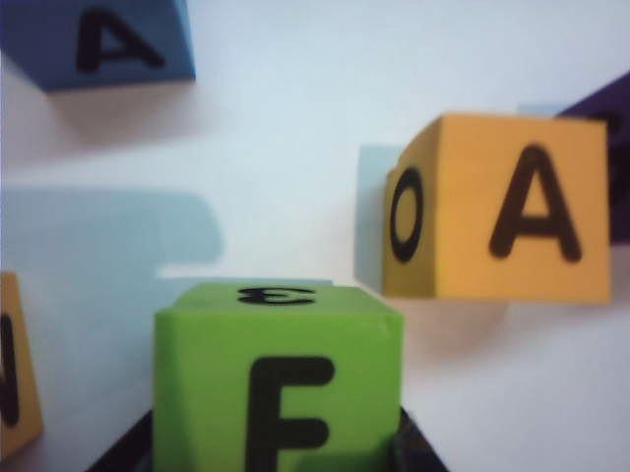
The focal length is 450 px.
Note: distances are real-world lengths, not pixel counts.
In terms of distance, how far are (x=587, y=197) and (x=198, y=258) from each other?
120 mm

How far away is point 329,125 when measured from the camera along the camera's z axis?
166mm

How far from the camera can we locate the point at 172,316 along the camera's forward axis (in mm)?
85

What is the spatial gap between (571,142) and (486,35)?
7.9cm

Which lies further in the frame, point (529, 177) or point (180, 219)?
point (180, 219)

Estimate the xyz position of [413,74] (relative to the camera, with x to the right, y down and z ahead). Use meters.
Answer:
(0.035, -0.063, 0.173)

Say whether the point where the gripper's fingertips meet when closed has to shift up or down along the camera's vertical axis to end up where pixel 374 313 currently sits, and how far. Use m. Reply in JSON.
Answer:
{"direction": "up", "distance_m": 0.022}

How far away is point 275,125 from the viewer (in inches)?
6.40

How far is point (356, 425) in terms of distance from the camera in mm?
89

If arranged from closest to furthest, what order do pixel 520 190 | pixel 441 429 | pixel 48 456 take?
pixel 520 190 → pixel 48 456 → pixel 441 429

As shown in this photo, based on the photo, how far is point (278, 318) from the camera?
0.09 metres

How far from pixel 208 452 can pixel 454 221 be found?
0.08 m

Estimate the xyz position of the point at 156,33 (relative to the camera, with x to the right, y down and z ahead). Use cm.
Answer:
(-4.8, -5.9, 12.9)

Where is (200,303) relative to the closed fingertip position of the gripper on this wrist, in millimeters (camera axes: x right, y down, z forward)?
(-18, -23, 3)

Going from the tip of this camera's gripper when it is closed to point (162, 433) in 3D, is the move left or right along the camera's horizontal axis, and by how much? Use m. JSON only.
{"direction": "left", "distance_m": 0.020}

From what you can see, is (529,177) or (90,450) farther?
(90,450)

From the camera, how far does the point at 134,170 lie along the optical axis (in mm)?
153

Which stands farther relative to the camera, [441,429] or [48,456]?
[441,429]

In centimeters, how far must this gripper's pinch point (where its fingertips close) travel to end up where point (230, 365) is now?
1.8

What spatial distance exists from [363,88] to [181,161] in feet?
0.24

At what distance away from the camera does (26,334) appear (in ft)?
0.47

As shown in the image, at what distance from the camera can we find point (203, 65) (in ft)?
0.53

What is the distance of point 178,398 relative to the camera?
0.278 ft

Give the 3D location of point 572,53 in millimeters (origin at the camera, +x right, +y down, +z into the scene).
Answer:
(102, -76, 185)

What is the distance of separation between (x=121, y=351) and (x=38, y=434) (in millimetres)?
33

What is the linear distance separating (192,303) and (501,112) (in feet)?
0.47

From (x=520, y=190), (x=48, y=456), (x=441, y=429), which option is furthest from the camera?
(x=441, y=429)
